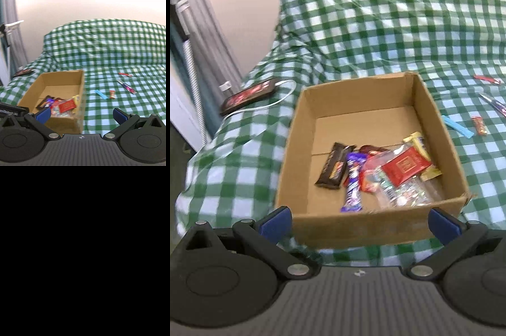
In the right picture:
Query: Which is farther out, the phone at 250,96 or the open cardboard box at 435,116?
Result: The phone is deeper.
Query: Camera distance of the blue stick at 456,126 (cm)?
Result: 49.5 centimetres from the camera.
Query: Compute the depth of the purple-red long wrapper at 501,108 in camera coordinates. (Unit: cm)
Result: Somewhere near 49.8 centimetres.
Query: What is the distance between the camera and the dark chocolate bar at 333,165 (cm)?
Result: Around 42.5 centimetres.
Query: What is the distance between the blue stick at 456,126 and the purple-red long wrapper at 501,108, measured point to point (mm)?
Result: Estimated: 173 millimetres.
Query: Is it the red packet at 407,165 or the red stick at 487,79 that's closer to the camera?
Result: The nearer one is the red packet.
